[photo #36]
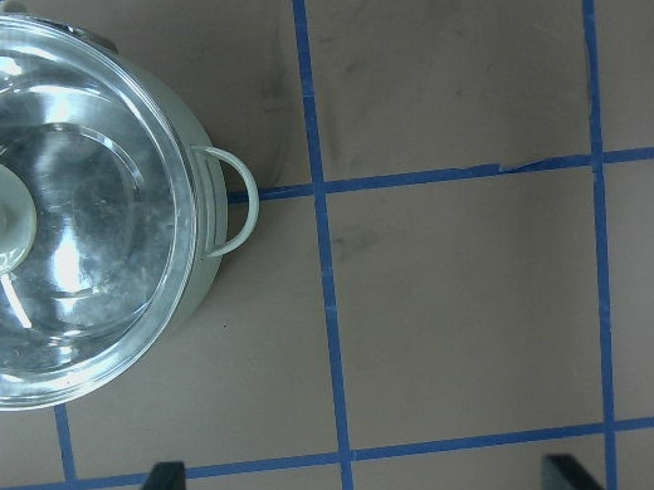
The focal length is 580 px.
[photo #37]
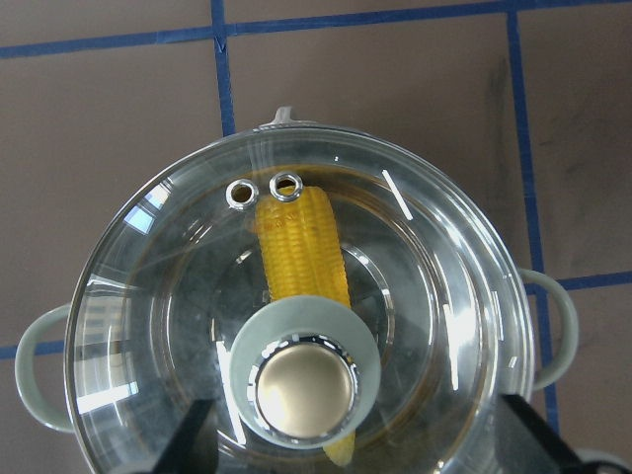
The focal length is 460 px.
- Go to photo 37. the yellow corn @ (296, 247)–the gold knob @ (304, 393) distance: 0.112 metres
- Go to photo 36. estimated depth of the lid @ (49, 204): 0.360 metres
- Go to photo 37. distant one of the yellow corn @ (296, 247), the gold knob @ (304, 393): The yellow corn
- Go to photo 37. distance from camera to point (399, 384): 0.320 metres
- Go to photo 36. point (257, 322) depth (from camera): 0.504 metres
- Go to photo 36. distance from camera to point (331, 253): 0.500 metres
